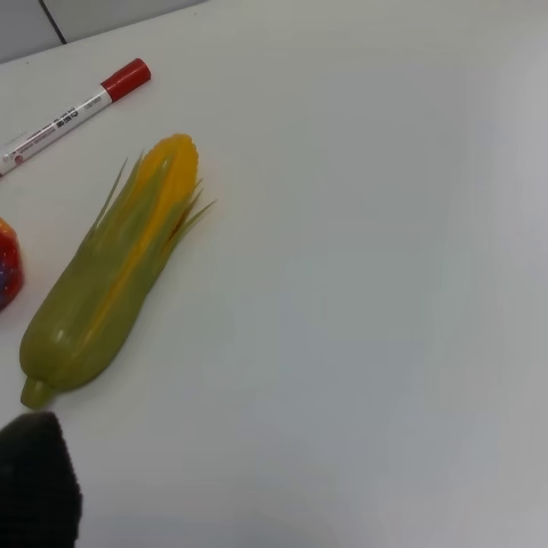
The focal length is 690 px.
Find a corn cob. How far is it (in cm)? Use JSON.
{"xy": [112, 280], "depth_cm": 42.7}
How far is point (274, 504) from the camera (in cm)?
37.2
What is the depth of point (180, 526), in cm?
36.9
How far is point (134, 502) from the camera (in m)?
0.38
